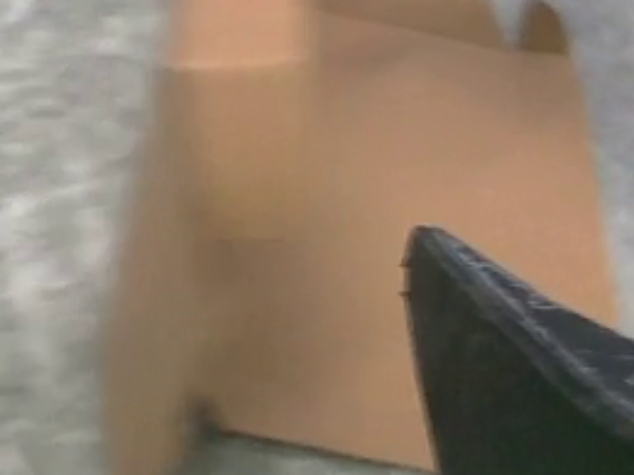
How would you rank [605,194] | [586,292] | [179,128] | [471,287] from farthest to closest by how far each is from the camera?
[605,194]
[586,292]
[179,128]
[471,287]

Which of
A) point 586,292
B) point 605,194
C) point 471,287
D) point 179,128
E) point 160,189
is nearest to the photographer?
point 471,287

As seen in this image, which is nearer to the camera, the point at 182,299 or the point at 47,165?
the point at 182,299

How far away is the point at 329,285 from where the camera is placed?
35.6 centimetres

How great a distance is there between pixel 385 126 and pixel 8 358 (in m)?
0.187

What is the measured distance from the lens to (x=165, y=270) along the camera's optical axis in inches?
10.06

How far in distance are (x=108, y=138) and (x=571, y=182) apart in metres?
0.198

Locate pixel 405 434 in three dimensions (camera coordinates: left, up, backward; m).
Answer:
(-0.028, -0.064, -0.331)

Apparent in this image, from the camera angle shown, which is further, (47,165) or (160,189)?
(47,165)

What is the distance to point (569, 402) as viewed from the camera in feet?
0.303

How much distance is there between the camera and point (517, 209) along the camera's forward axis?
1.333 feet

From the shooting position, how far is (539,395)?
100 mm

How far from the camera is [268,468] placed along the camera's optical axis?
312 millimetres

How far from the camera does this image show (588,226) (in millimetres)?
413

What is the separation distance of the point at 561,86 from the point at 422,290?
332 mm

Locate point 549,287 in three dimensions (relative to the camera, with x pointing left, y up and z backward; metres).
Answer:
(-0.089, -0.018, -0.387)

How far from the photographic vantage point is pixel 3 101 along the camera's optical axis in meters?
0.360

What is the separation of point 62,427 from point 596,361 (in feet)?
0.761

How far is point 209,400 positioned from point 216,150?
4.95 inches

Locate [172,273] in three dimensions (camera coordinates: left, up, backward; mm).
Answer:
(38, -9, -254)

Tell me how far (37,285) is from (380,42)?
0.201 metres

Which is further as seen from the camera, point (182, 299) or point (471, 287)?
point (182, 299)

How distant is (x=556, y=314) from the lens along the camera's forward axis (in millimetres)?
112
